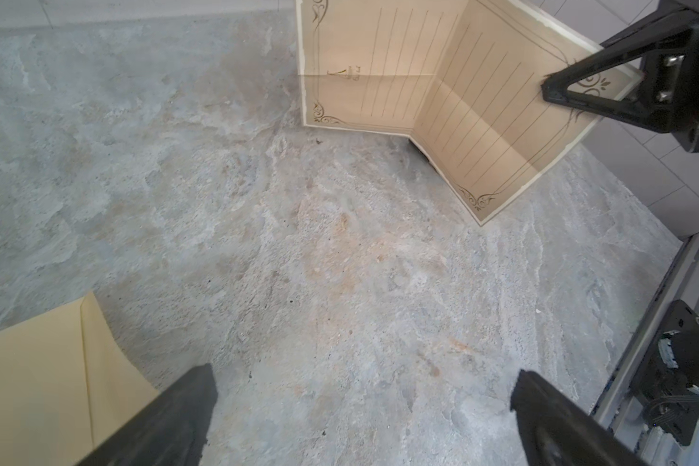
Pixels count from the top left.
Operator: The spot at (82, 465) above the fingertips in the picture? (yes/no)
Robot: no
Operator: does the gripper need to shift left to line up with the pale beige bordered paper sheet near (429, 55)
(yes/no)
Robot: no
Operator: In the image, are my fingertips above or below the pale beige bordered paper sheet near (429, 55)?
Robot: below
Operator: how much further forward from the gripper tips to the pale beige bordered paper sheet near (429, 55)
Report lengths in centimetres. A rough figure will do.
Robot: 27
